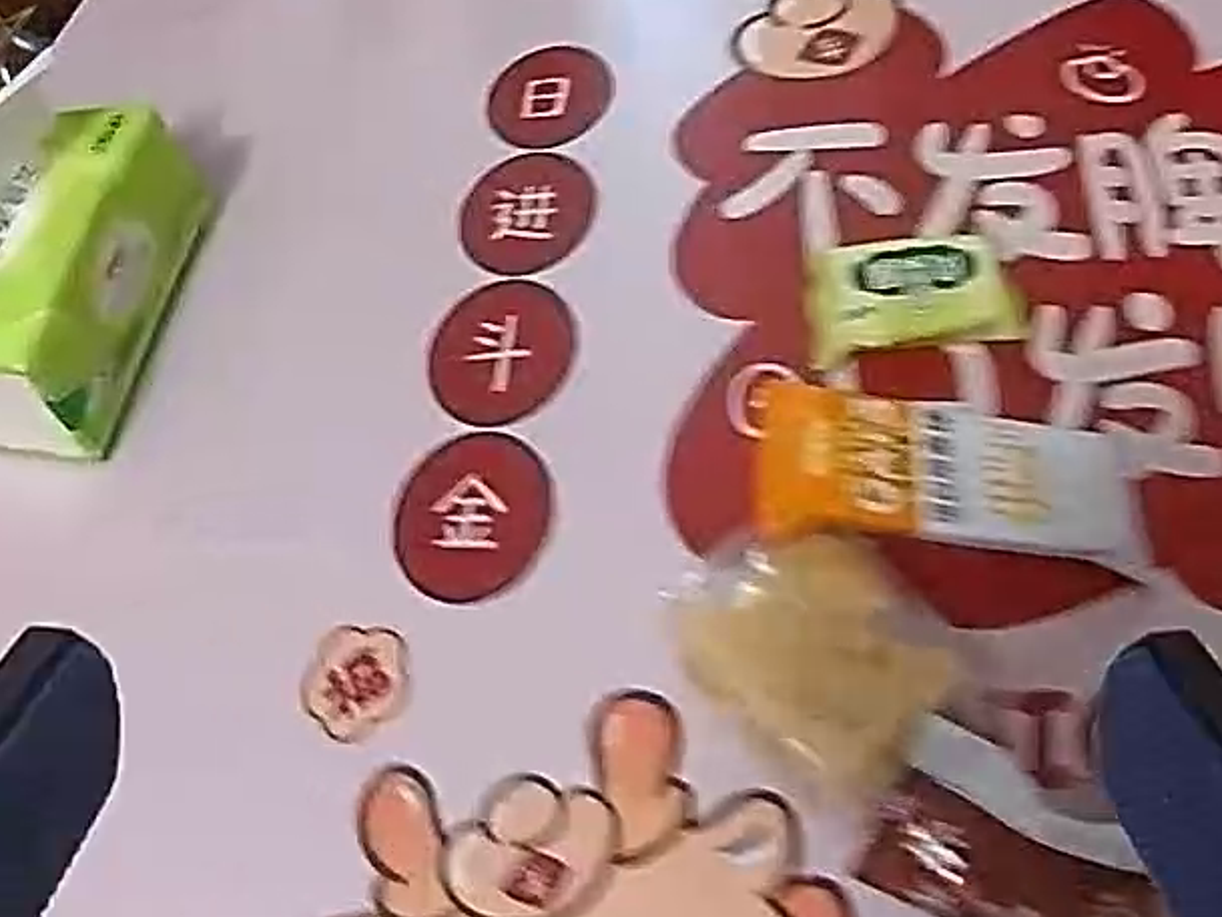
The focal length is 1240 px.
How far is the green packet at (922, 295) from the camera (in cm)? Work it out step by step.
True span: about 6.9 cm
Opposite edges: (808, 312), (1011, 283)
Span in the image = sqrt((1011 - 808)^2 + (312 - 283)^2) = 205 px
Depth = focal length * true span / span in the image = 1240 * 6.9 / 205 = 41.7 cm
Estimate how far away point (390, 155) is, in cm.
50.7
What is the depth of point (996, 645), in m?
0.337
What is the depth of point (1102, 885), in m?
0.268
